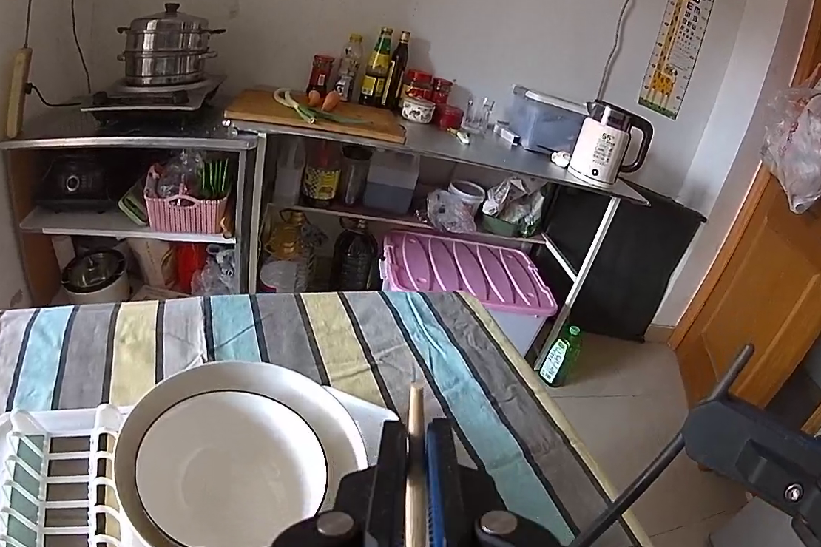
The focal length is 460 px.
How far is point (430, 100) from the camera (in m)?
1.35
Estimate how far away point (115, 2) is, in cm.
94.6
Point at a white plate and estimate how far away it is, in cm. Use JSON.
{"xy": [228, 458], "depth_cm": 26.7}
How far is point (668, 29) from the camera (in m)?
1.30
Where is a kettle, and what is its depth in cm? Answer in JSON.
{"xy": [609, 144], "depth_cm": 111.4}
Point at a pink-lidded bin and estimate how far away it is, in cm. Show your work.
Location: (469, 277)
Edges: (385, 237), (551, 316)
Apparent size = √((551 − 385)² + (316 − 237)²) = 184 px
Physical size ≈ 59.2 cm
Depth = focal length × physical size / apparent size = 460 × 59.2 / 184 = 148.0 cm
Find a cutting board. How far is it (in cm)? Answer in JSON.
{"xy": [379, 130], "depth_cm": 102.7}
